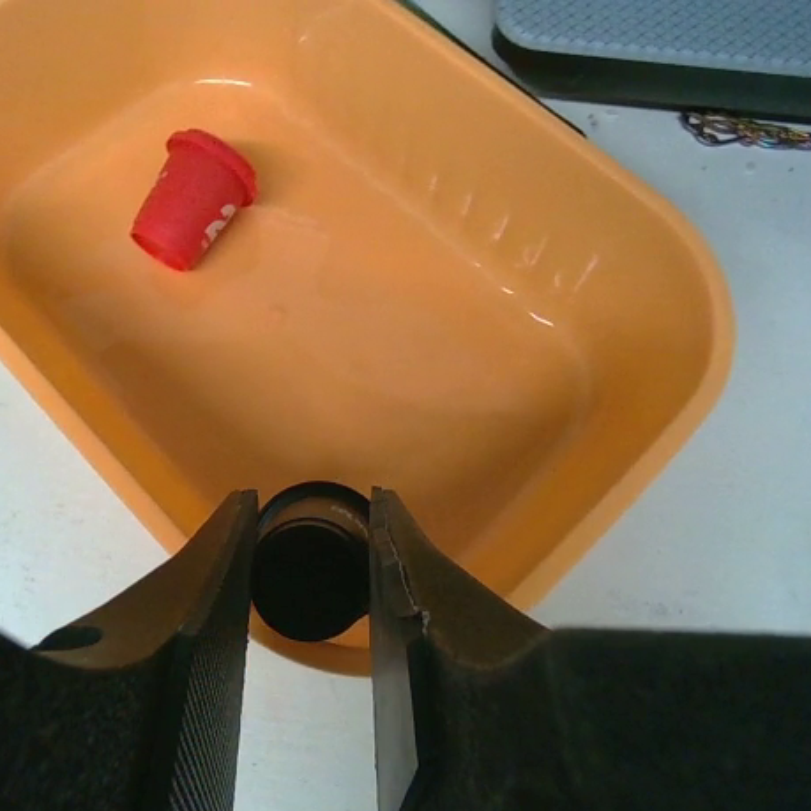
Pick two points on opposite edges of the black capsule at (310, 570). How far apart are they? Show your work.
Real size: about 3.3 cm
Edge pixels: (310, 483), (310, 642)
Size in the image = 642 - 483 = 159 px
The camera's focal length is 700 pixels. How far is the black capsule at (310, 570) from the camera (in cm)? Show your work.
Depth = focal length * real size / size in the image = 700 * 3.3 / 159 = 14.5 cm
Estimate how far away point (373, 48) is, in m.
0.24
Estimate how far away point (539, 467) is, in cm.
23.2
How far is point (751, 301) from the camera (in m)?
0.26
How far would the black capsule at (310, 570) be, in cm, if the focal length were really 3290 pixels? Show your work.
Depth = focal length * real size / size in the image = 3290 * 3.3 / 159 = 68.3 cm
